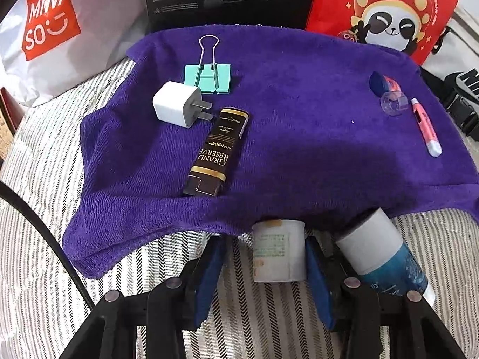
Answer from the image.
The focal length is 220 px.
depth from camera for the dark Grand Reserve bar
In m, please. Roughly is fine.

0.13 metres

Where in the image do you see a small white bottle, and how far from the camera (in m)?

(279, 252), 0.10 metres

Point to the purple towel, then give the depth in m.

(302, 140), 0.16 metres

Give a pixel on the mint binder clip, and its distance along the optical axis in m.

(208, 75), 0.17 metres

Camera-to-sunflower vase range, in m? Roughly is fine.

not in view

